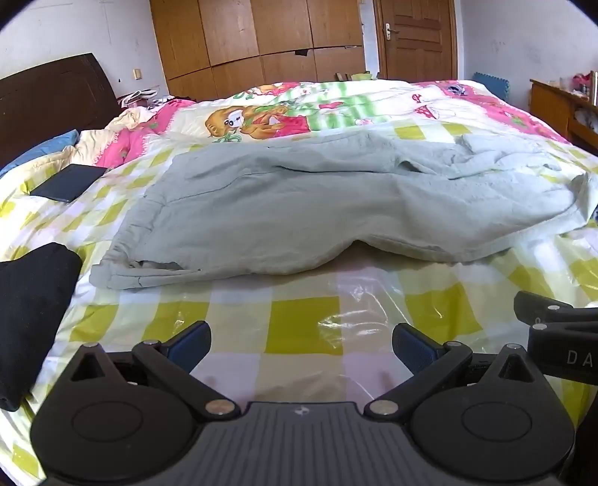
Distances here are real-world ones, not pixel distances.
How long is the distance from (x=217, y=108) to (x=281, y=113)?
11.65 inches

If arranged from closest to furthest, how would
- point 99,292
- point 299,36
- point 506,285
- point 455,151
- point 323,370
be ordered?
point 323,370
point 506,285
point 99,292
point 455,151
point 299,36

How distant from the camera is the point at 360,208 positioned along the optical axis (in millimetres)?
303

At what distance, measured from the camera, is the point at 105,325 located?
22.0cm

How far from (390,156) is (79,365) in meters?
0.404

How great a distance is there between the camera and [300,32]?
1.613 metres

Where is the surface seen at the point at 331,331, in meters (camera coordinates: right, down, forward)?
(0.023, 0.054, 0.196)

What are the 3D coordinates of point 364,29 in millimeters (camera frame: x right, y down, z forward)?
(609, -2150, 1906)

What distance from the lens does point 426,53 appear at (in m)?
2.011

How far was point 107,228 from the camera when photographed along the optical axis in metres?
0.351

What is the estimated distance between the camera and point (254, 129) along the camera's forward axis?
2.091 feet

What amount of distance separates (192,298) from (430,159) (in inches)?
15.41

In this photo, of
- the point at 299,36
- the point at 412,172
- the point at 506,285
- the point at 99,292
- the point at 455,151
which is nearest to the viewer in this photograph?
the point at 506,285

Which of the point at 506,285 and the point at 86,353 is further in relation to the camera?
the point at 506,285

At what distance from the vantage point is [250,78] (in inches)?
74.16

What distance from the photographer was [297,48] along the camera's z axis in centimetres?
171.8

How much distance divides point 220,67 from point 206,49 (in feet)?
0.687

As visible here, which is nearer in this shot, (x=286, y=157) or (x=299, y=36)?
(x=286, y=157)

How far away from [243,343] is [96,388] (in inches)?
5.79

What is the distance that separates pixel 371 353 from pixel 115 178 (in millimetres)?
664

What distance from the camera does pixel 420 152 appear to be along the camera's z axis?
1.365 feet

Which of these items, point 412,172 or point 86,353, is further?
point 412,172

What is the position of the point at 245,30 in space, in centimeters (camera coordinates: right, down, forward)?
(-42.4, -176.0, 158.3)
